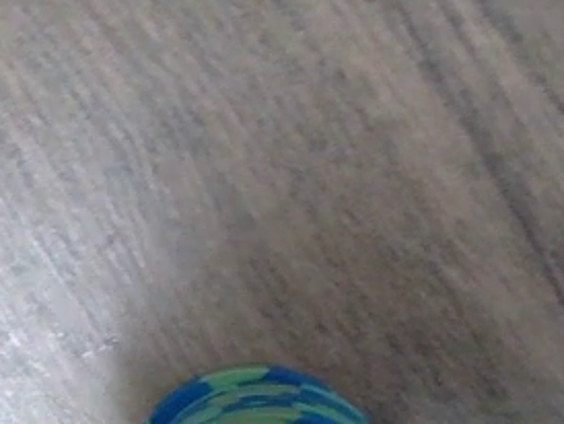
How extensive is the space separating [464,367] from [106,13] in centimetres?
7.5

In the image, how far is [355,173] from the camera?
121 millimetres

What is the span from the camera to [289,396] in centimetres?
11.0

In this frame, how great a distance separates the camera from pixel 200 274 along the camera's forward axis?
12.1cm

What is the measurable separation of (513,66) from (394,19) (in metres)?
0.019

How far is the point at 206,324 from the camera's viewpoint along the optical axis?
122 mm

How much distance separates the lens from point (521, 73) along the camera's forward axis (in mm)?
121

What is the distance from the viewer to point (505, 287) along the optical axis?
12.3cm

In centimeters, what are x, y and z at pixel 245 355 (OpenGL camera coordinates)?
(-0.6, -2.2, -12.2)

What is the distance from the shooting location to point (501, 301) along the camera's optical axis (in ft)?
0.405

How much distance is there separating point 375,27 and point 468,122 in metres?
0.019

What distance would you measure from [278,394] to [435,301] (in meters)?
0.029

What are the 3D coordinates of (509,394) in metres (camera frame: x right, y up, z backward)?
(0.034, -0.028, -0.125)

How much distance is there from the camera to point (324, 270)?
12.2 cm

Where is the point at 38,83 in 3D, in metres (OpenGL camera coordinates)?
(-0.036, 0.019, -0.118)

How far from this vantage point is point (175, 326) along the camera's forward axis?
122 mm

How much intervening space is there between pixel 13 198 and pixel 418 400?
0.069m
